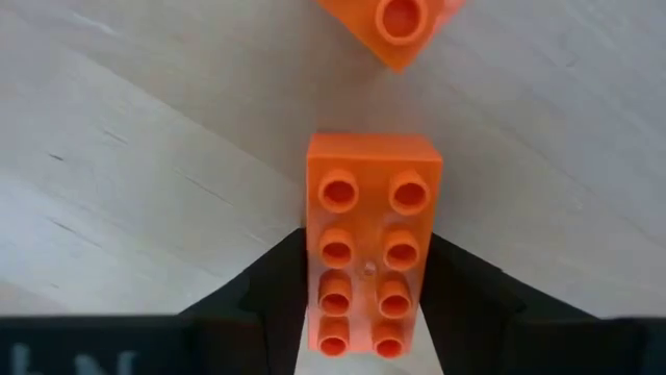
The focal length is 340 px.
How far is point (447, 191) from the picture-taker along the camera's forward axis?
0.323 feet

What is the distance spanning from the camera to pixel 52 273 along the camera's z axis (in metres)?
0.119

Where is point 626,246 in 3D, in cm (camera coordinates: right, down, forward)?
(9.2, 1.9, 10.4)

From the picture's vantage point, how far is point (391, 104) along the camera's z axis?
8.9 centimetres

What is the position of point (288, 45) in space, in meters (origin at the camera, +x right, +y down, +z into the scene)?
(-0.011, -0.035, 0.084)

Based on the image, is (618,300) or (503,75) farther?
(618,300)

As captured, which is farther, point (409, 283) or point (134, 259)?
point (134, 259)

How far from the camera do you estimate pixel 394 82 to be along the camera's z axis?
86mm

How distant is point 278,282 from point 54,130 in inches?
3.26

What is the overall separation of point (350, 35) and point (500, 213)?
0.067m

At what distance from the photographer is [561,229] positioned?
10.2 cm

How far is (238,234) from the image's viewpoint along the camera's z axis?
10.8cm

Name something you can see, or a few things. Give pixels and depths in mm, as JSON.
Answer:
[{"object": "orange two-by-four brick", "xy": [374, 209], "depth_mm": 82}, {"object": "small orange brick", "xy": [390, 24], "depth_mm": 66}]

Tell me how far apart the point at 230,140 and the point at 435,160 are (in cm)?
5.6

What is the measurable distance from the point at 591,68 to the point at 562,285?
7.0 centimetres

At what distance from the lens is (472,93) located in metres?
0.086

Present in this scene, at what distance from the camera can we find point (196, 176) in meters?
0.100
